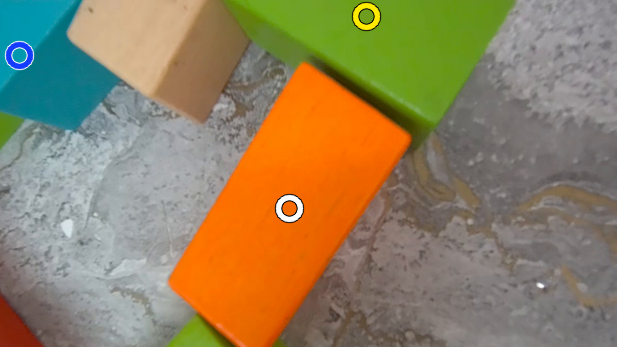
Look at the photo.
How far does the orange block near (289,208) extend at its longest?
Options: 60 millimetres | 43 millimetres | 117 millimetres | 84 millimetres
60 millimetres

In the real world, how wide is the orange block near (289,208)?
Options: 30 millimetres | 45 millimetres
30 millimetres

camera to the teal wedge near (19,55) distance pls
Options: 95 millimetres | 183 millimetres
95 millimetres

